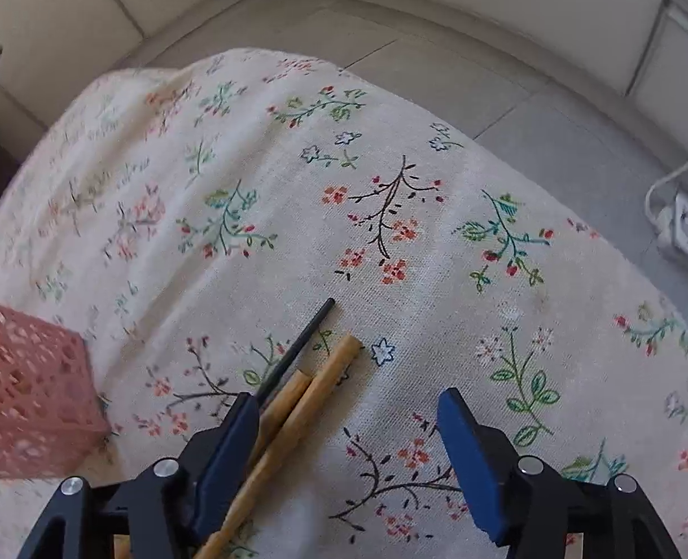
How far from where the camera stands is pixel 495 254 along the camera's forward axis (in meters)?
0.127

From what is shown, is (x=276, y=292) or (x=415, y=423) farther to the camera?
(x=276, y=292)

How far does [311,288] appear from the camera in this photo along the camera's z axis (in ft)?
0.459

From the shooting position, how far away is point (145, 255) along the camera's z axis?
0.551 feet

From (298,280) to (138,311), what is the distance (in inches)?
3.51

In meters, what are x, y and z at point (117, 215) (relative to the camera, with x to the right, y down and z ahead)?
(-0.145, -0.045, 0.188)

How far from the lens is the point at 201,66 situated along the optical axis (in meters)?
0.234

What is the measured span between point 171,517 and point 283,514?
6.9cm

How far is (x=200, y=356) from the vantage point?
5.55 inches

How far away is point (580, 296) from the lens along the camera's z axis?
114 mm

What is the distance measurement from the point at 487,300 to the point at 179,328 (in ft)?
0.438

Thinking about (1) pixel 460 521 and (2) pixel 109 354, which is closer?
(1) pixel 460 521

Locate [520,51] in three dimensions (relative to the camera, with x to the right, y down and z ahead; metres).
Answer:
(0.320, -0.433, 0.480)

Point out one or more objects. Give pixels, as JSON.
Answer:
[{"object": "basket", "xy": [5, 391]}]

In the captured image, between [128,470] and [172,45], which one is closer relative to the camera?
[128,470]

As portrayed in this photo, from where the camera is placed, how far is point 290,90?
18.4cm

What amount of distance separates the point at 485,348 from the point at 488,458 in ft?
0.173

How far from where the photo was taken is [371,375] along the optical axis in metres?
0.123
